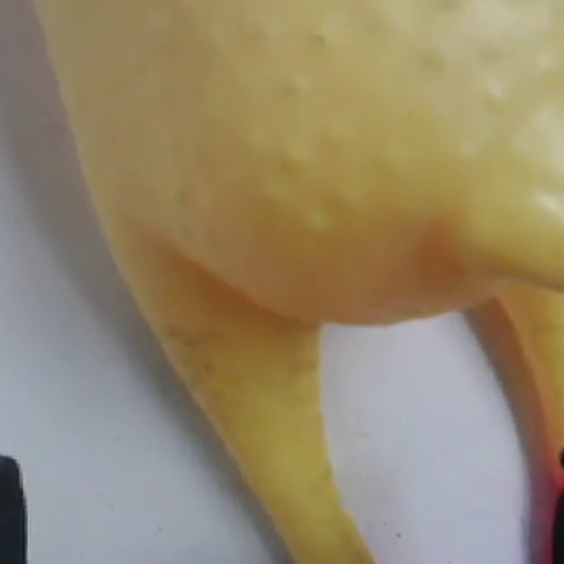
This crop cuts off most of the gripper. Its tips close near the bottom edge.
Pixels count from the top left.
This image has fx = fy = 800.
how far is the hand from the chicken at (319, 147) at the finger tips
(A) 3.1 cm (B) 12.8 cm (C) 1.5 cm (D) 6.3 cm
D
